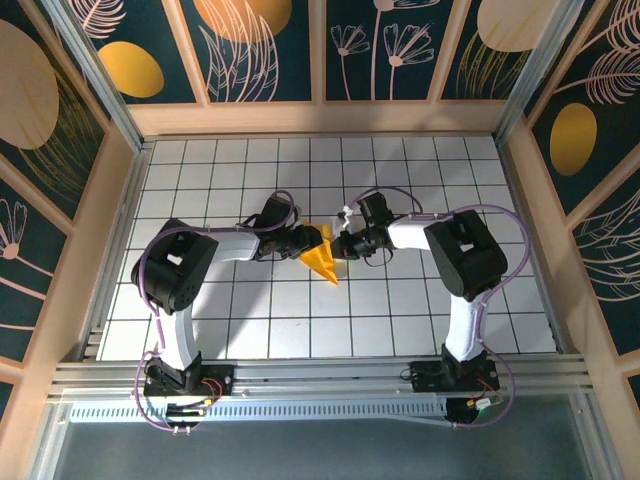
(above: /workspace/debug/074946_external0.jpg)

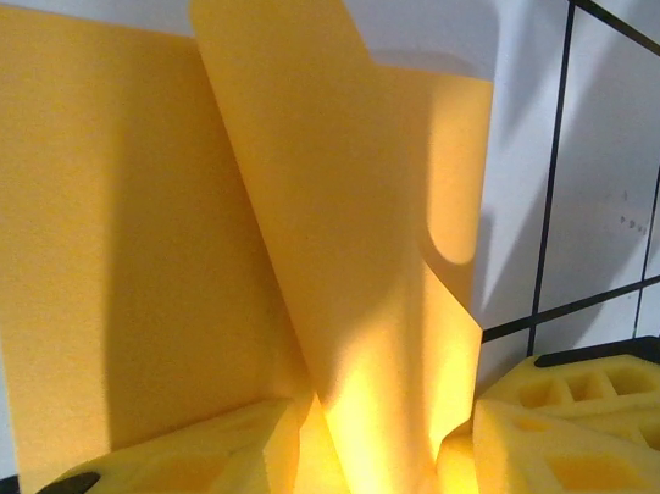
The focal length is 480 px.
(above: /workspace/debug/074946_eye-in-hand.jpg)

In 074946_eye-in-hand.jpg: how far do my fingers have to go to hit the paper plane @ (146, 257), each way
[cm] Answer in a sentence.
Along the gripper's own axes, the paper plane @ (146, 257) is offset from the fingertips by 3.6 cm left, 3.9 cm up and 0.5 cm back.
